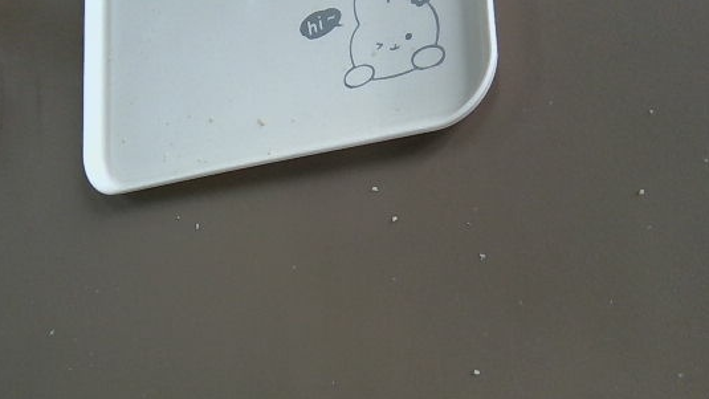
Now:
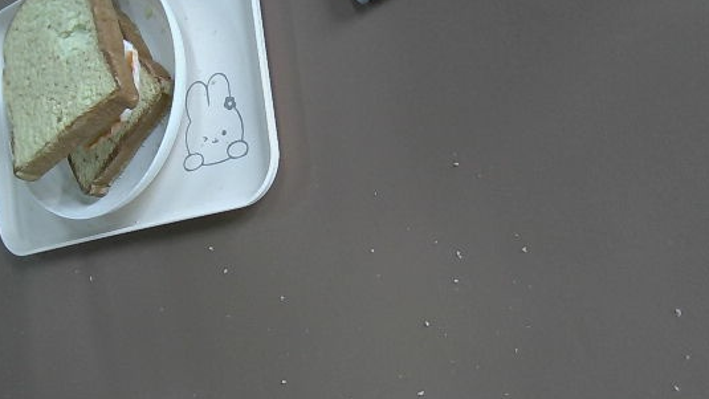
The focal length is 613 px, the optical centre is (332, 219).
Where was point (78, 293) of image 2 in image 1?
[178, 244]
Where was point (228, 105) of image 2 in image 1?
[418, 0]
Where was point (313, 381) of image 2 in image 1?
[526, 373]
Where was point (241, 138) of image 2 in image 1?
[435, 42]
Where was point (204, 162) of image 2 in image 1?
[376, 75]
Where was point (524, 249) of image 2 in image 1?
out of view
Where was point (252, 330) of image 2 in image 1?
[431, 299]
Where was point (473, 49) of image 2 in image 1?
out of view
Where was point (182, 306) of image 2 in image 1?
[324, 264]
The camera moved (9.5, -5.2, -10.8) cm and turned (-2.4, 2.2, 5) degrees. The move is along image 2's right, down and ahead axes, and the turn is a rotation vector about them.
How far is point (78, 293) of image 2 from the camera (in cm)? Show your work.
In image 1: (178, 244)
Lens distortion: small
With the camera's turn undone = (178, 244) rotated by (2.4, -2.2, -5) degrees = (155, 233)
Parallax in x = 155 - 78 = 77 px
Pixels from centre = 155 - 332 = -177 px
Depth = (focal length * move right - pixels from centre * move ahead) / parallax = (613 * 9.5 - (-177) * (-10.8)) / 77 = (5823.5 - 1911.6) / 77 = 3911.9 / 77 = 50.8 cm
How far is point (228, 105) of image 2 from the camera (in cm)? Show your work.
In image 1: (418, 0)
Lens distortion: small
With the camera's turn undone = (418, 0) rotated by (2.4, -2.2, -5) degrees = (375, -34)
Parallax in x = 375 - 228 = 147 px
Pixels from centre = 375 - 332 = 43 px
Depth = (focal length * move right - pixels from centre * move ahead) / parallax = (613 * 9.5 - 43 * (-10.8)) / 147 = (5823.5 - (-464.4)) / 147 = 6287.9 / 147 = 42.8 cm
